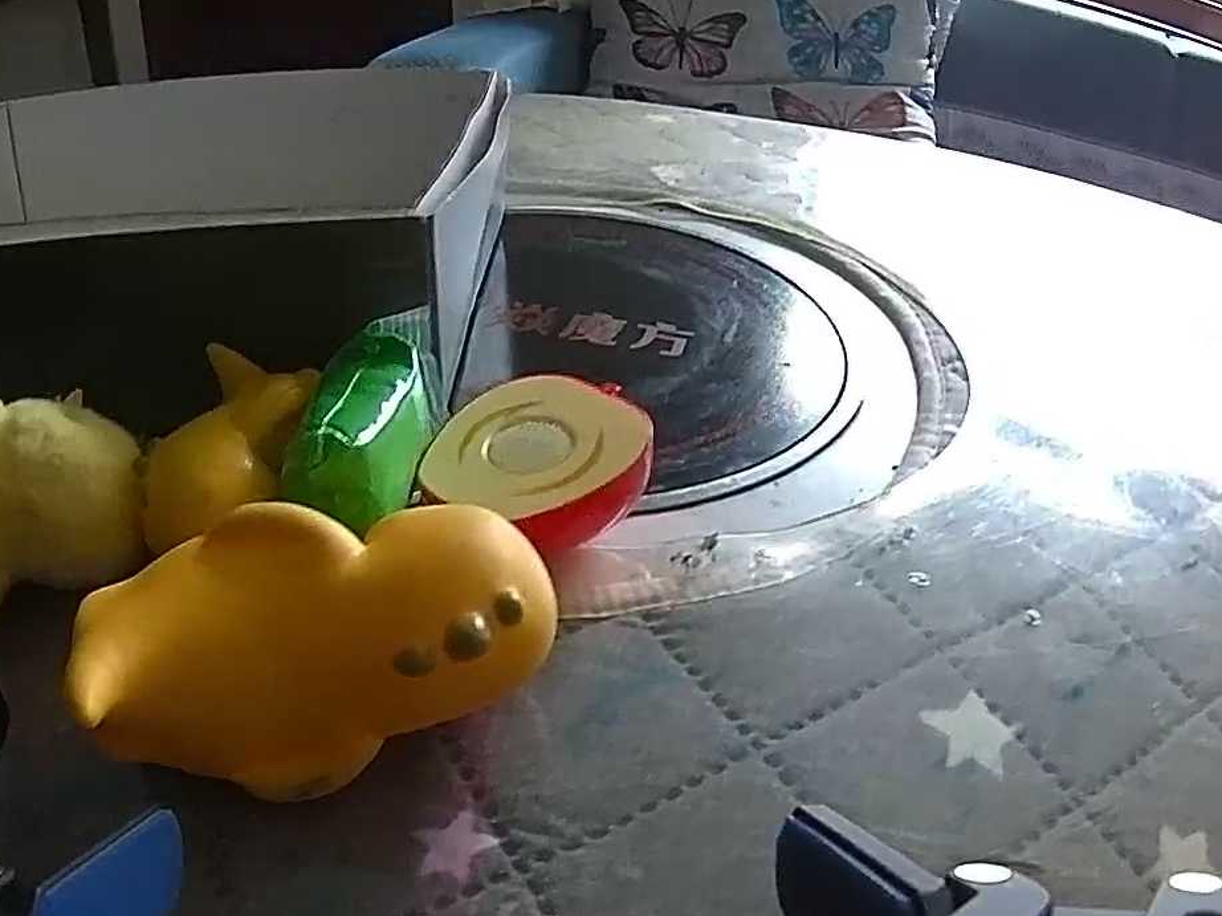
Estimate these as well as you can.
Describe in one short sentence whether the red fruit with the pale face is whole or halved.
The red fruit is halved, with its flat cut side showing.
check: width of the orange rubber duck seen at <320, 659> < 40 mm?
no
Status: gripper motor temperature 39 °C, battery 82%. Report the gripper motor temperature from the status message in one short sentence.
The gripper motor temperature is 39 °C.
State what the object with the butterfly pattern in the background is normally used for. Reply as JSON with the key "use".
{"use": "resting or leaning against on a seat"}
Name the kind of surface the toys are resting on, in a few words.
A table with a patterned cover
